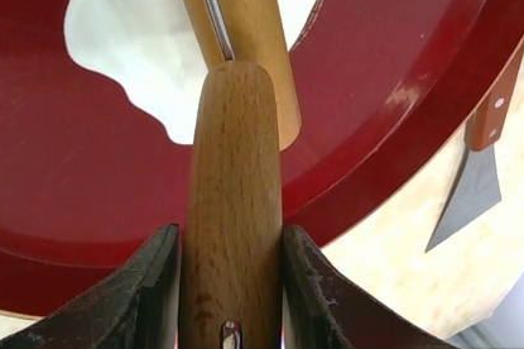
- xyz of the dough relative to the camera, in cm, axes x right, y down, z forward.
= (-4.0, -4.4, 18.8)
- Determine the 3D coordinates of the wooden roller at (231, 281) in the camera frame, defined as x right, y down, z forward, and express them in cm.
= (-0.3, 2.7, 12.1)
